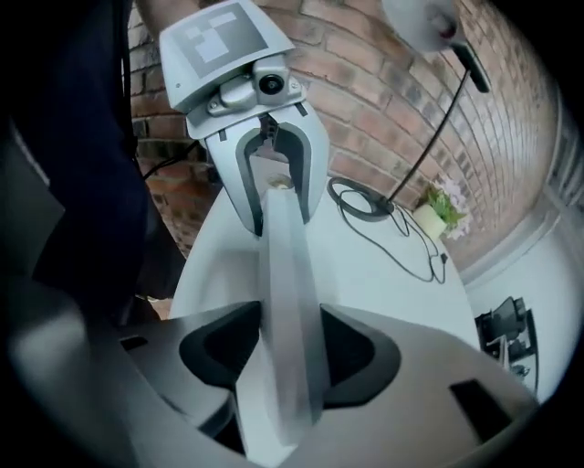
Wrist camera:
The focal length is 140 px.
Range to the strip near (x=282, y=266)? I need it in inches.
I'd estimate 3.9 in.
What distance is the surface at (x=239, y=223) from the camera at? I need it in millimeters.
That's 167 mm.
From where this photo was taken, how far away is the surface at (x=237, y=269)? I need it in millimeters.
Roughly 132 mm from the viewpoint.
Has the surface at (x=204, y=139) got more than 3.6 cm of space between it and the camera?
Yes
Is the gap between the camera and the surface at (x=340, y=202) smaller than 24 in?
Yes
